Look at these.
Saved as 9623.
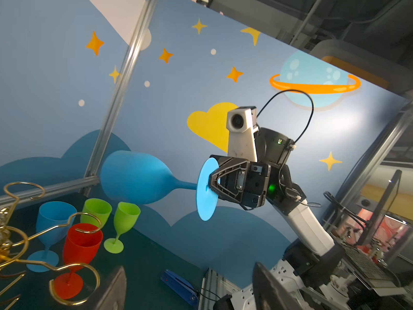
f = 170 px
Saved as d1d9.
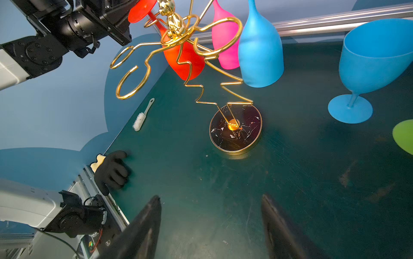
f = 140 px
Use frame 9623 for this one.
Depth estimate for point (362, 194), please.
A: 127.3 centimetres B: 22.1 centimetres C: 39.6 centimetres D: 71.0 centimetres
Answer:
D
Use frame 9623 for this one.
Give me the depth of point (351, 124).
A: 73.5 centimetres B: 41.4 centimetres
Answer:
A
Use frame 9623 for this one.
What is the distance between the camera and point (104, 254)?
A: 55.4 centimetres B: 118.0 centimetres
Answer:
A
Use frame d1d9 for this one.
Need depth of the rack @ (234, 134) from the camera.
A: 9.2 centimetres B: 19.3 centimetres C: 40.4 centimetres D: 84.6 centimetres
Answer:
C
